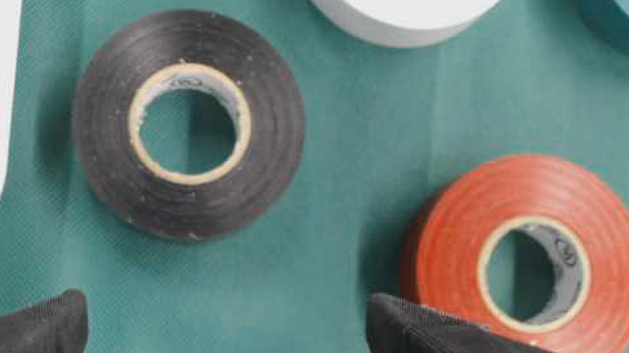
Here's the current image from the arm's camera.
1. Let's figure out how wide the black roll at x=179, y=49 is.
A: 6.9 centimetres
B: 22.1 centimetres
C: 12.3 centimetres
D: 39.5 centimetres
A
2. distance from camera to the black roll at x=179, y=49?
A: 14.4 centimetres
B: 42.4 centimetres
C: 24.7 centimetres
C
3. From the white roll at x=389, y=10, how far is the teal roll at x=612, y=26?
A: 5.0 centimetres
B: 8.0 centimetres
B
